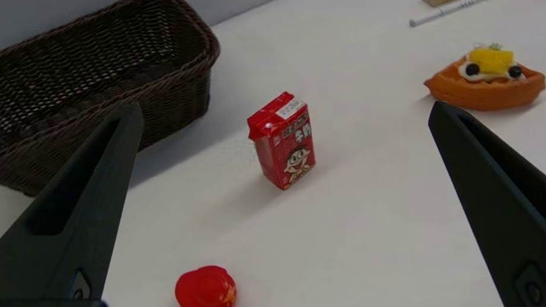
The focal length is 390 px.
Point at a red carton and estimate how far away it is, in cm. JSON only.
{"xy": [283, 142], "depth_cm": 34.4}
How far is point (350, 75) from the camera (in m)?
0.488
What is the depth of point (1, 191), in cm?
45.4
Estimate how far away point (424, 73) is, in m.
0.465
